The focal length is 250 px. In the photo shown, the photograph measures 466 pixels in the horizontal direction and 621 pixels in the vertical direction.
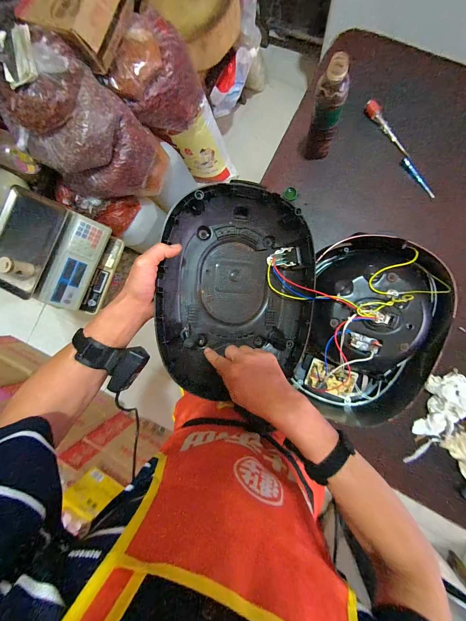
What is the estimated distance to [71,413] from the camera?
361mm

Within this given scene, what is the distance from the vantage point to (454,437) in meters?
0.543

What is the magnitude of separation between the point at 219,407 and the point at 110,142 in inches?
33.49

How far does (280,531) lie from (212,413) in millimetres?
252

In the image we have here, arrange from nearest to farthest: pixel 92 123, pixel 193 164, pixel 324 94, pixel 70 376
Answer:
pixel 70 376 → pixel 324 94 → pixel 92 123 → pixel 193 164

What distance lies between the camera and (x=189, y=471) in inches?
11.97

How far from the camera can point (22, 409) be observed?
0.327 meters

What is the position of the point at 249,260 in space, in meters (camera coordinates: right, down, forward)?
(0.032, -0.091, 0.462)

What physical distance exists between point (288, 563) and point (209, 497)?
9.0 centimetres

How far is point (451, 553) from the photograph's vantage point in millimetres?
1184

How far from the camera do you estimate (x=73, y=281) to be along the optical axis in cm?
91.3

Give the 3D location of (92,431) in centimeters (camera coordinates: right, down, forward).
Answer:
(-65.7, 56.8, 120.9)

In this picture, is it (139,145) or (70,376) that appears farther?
(139,145)

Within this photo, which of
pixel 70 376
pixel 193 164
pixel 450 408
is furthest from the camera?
pixel 193 164

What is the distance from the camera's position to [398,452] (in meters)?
0.572

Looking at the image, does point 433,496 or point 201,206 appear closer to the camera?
point 201,206

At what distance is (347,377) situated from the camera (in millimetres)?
525

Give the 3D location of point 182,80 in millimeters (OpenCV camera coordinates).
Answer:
(-174, -807, 891)

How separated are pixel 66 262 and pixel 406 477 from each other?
1.161m

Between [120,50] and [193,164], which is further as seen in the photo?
[193,164]

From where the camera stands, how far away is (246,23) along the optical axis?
42.15 inches

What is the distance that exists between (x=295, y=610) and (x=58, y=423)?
33.5 centimetres

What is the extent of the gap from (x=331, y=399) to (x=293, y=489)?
257 mm
